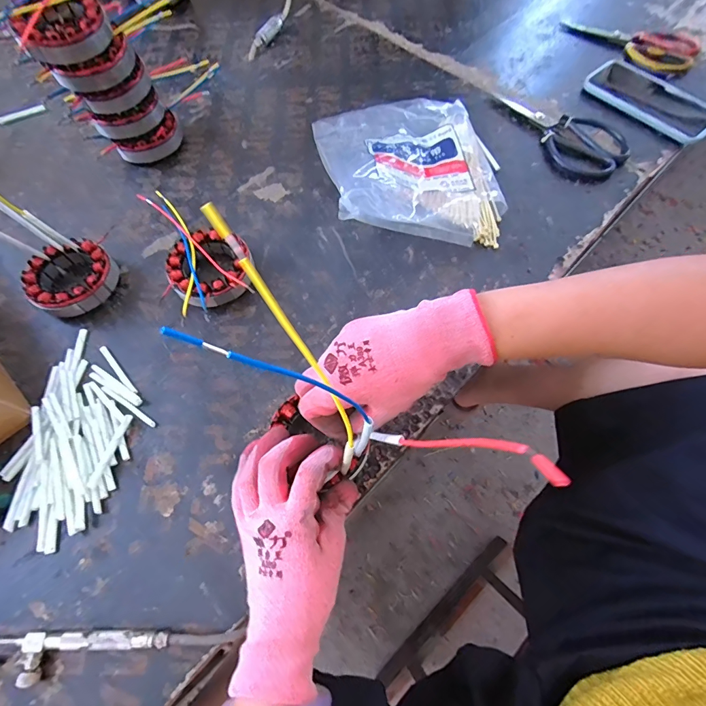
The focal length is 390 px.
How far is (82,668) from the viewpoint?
11.44 inches

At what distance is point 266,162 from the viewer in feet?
1.674

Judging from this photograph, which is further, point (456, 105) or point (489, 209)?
point (456, 105)

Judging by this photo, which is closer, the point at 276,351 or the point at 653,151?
the point at 276,351

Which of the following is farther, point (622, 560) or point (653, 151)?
point (653, 151)

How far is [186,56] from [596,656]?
0.907 metres

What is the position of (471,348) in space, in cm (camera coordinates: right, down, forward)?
(7.4, -0.3, 24.4)

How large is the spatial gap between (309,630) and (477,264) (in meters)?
0.371

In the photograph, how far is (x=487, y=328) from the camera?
0.240 m

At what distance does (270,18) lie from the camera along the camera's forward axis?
2.023 ft

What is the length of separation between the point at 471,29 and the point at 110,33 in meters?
0.529

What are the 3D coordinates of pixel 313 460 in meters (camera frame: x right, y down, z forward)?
(-0.029, 0.079, 0.289)

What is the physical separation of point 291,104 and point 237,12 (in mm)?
259

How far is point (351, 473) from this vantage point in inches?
12.48

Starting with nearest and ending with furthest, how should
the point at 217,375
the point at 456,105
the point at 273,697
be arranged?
the point at 273,697
the point at 217,375
the point at 456,105

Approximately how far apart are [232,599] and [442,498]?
63.3 cm

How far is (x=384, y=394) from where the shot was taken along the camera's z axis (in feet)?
0.881

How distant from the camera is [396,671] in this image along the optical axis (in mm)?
723

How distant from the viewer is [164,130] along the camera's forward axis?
49.6 cm

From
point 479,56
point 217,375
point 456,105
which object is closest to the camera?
point 217,375

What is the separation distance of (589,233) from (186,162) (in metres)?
0.507

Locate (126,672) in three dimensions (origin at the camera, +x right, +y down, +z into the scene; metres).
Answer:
(-0.168, 0.237, 0.289)

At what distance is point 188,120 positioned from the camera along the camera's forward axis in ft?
1.797
